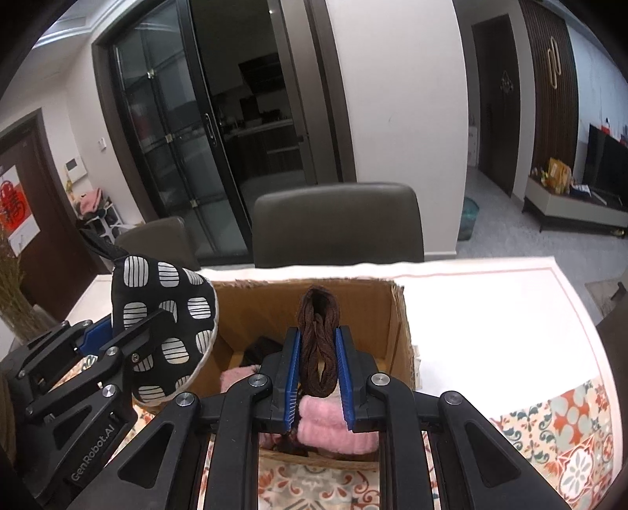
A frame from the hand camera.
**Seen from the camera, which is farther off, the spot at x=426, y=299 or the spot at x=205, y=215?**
The spot at x=205, y=215 sits farther back.

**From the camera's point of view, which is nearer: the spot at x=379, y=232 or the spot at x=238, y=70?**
Should be the spot at x=379, y=232.

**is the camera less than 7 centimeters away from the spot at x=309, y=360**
no

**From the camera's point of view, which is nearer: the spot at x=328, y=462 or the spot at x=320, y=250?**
Looks like the spot at x=328, y=462.

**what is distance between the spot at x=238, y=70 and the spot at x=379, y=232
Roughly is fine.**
Estimated: 336 centimeters.

